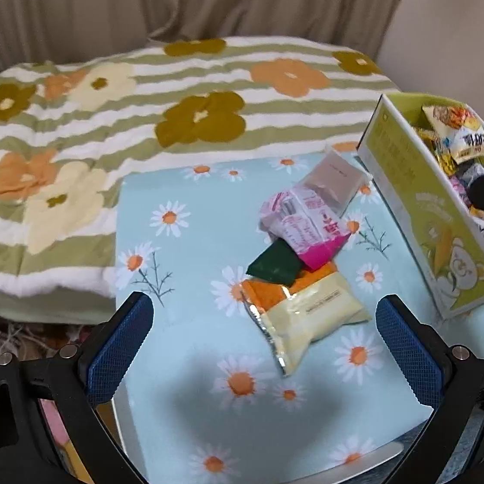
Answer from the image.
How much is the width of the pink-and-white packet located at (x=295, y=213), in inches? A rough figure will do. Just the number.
4
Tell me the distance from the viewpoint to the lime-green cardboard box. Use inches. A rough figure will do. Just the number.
10
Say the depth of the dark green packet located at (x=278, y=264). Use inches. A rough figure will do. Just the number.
10
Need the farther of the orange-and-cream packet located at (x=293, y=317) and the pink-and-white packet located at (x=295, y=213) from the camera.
pink-and-white packet
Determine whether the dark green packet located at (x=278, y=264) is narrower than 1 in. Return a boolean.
False
